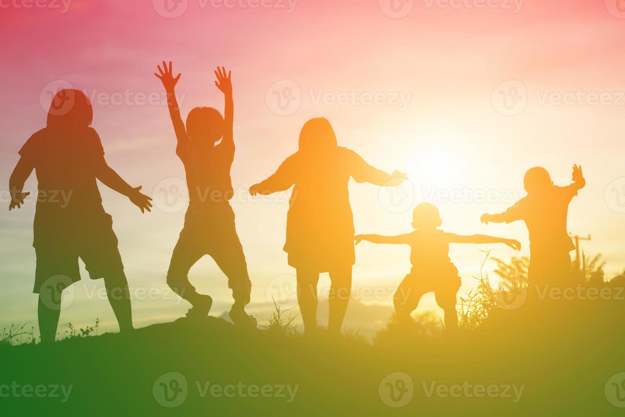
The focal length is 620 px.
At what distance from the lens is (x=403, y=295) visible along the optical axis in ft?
28.8

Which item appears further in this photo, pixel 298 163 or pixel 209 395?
pixel 298 163

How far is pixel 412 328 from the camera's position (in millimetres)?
8828

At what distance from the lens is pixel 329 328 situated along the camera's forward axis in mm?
8148

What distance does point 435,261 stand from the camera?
8.71 meters

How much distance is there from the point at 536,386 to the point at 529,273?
7.12 feet

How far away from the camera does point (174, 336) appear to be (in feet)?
26.4

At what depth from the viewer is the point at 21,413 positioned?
6785 millimetres

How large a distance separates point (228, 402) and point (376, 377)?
5.93 feet

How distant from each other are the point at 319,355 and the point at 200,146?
3.07 metres

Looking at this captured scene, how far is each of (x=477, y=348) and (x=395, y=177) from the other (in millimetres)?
2640

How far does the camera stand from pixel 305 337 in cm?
811

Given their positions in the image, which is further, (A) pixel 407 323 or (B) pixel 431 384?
(A) pixel 407 323

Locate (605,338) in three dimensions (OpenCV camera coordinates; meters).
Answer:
(4.15, 1.84, 8.79)

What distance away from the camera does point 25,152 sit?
8.01 m

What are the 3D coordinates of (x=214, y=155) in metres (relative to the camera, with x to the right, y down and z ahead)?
(-1.26, -0.68, 7.97)

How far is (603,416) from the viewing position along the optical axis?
7.06m

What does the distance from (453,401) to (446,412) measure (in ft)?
0.92

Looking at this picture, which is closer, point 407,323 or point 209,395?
point 209,395

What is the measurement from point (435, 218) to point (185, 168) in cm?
355

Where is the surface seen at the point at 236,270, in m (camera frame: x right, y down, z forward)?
(-0.97, 0.80, 7.94)
